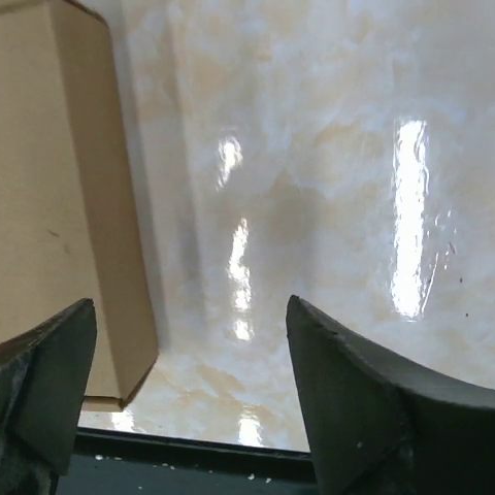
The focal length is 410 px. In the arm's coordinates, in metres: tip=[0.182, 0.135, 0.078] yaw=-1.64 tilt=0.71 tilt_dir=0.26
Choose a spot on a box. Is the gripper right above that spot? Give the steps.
Box: at (1, 87)
Going straight down, the gripper lands at: (228, 262)
Offset right in the picture ≈ -0.086 m
Offset up in the picture ≈ 0.081 m
Picture right, in the arm's axes = (cos(yaw), sin(yaw)) = (cos(-1.64), sin(-1.64)) = (-0.069, -0.998)
Picture up, in the arm's axes = (-sin(yaw), cos(yaw)) = (0.998, -0.069)
Move = offset right · picture right + offset up · picture up = -0.086 · (-0.069, -0.998) + 0.081 · (0.998, -0.069) = (0.087, 0.080) m
Goal = tip + move = (0.182, 0.135) + (0.087, 0.080) = (0.269, 0.215) m
Distance to move = √(0.087² + 0.080²) = 0.118 m
Lined up (within 0.02 m)? 0.118 ≥ 0.02, so no
